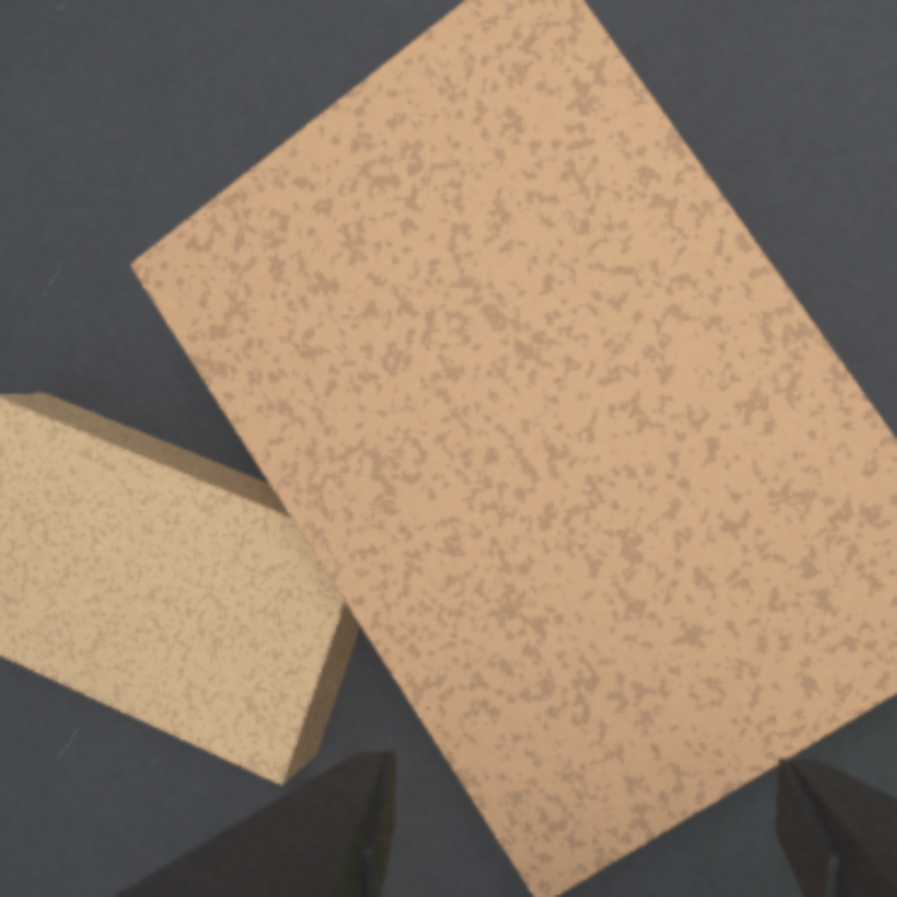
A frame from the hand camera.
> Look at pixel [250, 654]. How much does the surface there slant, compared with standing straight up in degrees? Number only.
90
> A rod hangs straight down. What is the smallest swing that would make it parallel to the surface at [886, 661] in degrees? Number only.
90
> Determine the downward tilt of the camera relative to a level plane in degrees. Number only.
74
